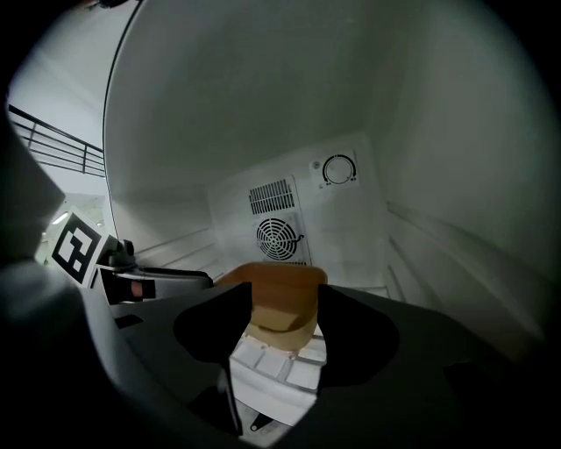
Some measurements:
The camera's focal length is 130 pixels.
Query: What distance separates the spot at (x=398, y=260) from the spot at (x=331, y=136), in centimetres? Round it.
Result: 17 centimetres
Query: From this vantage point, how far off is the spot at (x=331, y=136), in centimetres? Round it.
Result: 15 centimetres
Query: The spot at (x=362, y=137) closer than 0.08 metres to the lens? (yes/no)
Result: No
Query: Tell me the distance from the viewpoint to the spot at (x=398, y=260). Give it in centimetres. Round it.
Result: 11 centimetres
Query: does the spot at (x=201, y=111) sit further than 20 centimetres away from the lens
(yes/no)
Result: No
